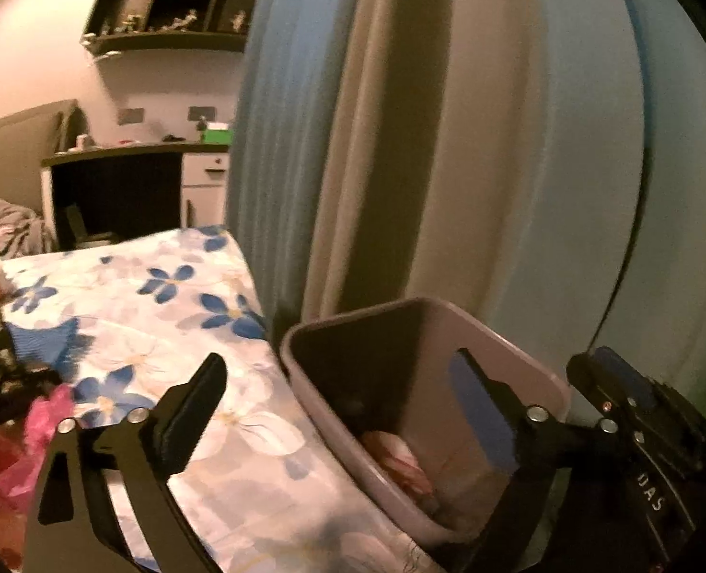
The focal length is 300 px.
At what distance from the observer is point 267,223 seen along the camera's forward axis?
70.9cm

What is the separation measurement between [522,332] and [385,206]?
235mm

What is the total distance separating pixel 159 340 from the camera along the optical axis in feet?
0.86

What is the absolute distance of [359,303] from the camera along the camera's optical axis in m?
0.44

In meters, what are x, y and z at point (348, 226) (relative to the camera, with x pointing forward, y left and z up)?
(0.385, 0.005, 0.079)

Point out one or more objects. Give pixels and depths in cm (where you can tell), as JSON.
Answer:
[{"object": "red-and-white wrapper", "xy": [400, 459], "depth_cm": 42.0}, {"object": "grey bin", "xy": [438, 307], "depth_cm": 37.7}, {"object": "black bag", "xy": [6, 378]}, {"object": "dark desk", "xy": [116, 195], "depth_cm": 106.7}, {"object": "floral bed cover", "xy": [173, 307], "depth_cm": 31.7}, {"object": "pink bag", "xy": [40, 417]}]

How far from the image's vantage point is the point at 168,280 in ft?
1.20

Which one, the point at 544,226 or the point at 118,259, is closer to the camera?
the point at 544,226

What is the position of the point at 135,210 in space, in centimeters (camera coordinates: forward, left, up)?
(111.9, 107.2, 36.9)

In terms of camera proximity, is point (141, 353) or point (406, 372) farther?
point (406, 372)

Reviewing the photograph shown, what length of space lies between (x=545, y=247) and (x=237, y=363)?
341 mm

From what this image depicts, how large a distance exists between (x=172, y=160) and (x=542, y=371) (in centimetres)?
142.7

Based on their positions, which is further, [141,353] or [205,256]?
[205,256]

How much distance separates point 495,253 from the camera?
0.33m

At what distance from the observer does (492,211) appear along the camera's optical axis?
312 millimetres

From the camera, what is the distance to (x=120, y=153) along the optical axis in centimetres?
87.4

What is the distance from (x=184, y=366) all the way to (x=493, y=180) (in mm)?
388

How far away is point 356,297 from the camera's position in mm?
433
